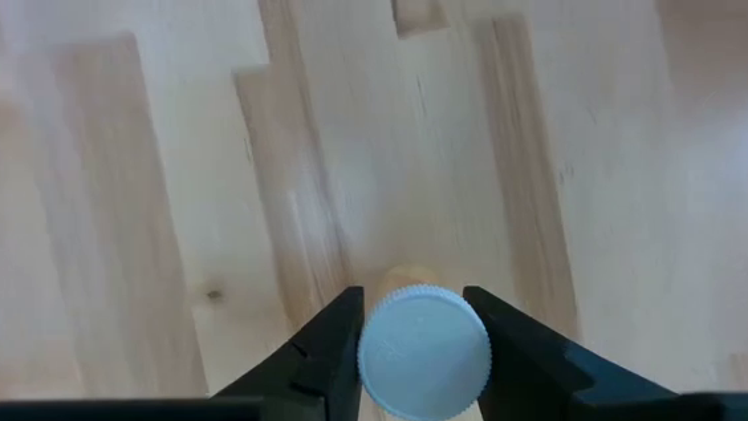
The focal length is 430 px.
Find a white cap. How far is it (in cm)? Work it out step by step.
Location: (426, 352)
Edge pixels: (358, 353), (490, 353)
Size in pixels = 490 - 358 = 132 px
True size ≈ 2.5 cm
Distance from the camera = focal length · true size / size in pixels = 430 · 2.5 / 132 = 8.1 cm
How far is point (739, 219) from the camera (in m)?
0.145
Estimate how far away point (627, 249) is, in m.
0.146
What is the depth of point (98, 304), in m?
0.149
